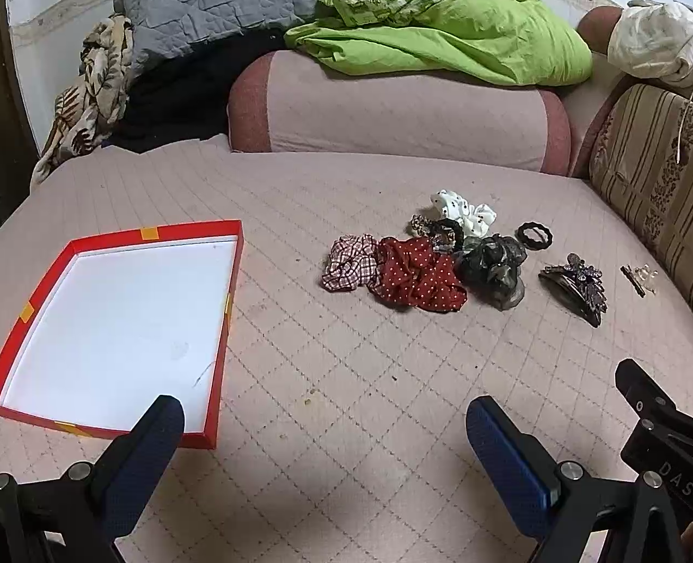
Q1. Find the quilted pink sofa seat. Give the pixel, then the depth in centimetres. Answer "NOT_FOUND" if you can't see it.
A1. column 328, row 482, 20.4 centimeters

